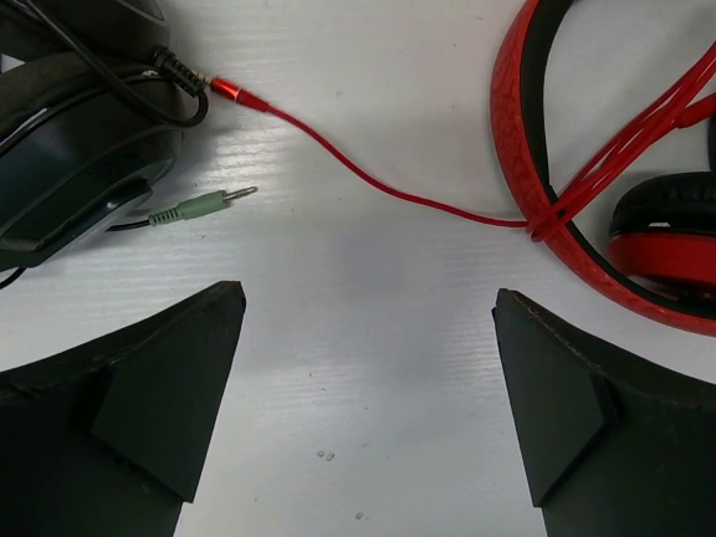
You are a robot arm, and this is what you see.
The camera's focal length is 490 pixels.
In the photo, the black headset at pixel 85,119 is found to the left of the gripper.
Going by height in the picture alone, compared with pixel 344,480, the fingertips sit higher.
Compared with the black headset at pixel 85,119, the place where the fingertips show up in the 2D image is lower.
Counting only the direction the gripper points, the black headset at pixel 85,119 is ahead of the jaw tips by 38 millimetres.
